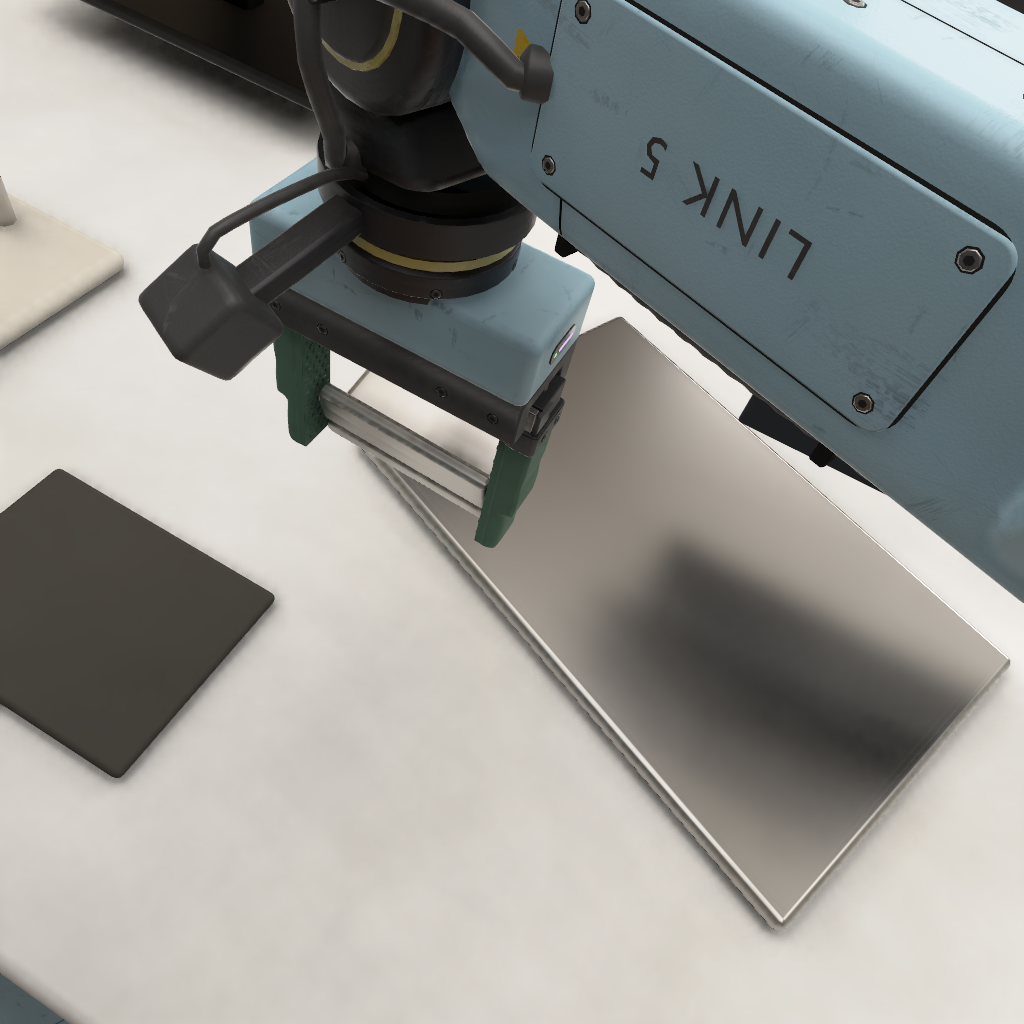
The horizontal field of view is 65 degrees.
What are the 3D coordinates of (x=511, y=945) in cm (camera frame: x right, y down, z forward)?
(0.0, 21.9, 40.4)

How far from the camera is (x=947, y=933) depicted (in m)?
0.45

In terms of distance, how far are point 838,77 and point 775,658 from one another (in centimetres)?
44.1

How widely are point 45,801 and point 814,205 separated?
0.44m

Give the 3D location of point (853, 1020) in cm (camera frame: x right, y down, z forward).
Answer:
(17.6, 26.1, 41.2)

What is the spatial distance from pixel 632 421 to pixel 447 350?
371mm

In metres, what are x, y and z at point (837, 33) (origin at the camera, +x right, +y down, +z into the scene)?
(0.050, -0.073, 0.123)

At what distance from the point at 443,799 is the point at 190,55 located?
0.80 meters

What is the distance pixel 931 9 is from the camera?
0.443 feet

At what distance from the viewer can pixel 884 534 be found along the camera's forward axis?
2.008ft

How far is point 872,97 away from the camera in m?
0.12

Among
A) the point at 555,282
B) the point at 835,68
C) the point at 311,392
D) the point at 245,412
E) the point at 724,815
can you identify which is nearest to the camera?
the point at 835,68

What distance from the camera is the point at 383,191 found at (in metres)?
0.23

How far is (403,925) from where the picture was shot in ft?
1.32

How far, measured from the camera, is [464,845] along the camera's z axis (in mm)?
428

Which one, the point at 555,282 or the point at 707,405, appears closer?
the point at 555,282

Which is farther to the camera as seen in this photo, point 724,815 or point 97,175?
point 97,175

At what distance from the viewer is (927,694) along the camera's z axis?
0.52 meters

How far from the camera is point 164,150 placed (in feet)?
2.40

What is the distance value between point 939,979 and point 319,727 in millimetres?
363

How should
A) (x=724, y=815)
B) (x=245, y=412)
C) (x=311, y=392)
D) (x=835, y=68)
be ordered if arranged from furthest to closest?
1. (x=245, y=412)
2. (x=724, y=815)
3. (x=311, y=392)
4. (x=835, y=68)

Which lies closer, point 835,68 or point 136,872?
point 835,68

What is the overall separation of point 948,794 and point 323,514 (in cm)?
43.3
